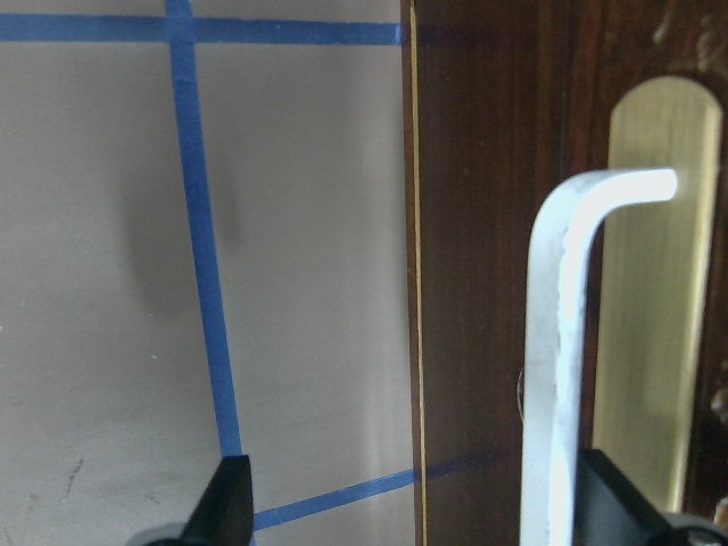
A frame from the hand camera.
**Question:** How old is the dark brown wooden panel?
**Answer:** The photo can't show how old the panel is.

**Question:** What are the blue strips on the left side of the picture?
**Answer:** They look like strips of blue tape stuck on a grey surface.

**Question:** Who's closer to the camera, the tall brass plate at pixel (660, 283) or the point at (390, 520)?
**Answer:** The tall brass plate at pixel (660, 283).

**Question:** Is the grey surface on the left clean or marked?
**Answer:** It is marked, with a few scuffs and small spots on it.

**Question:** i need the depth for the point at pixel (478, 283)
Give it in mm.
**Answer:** 217 mm.

